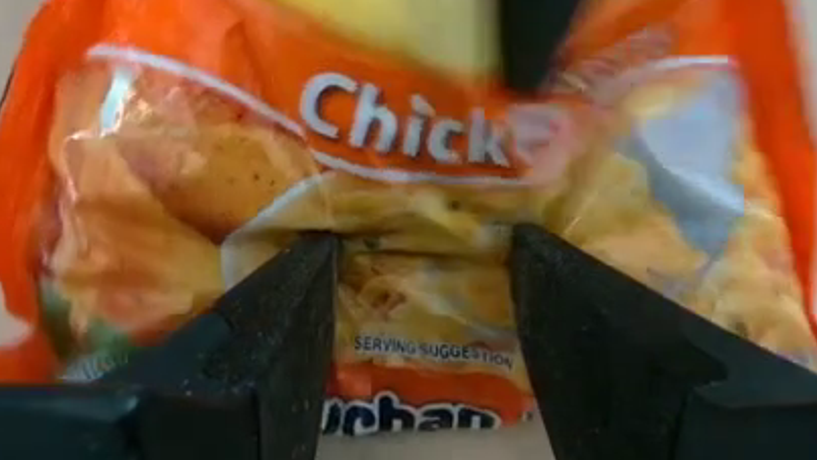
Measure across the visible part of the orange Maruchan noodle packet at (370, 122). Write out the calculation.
Physical size ≈ 16.6 cm
Edges: (3, 108), (809, 139)
Apparent size = √((809 - 3)² + (139 - 108)²) = 807 px
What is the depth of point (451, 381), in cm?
11.3
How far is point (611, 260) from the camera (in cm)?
10.7
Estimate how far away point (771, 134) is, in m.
0.146
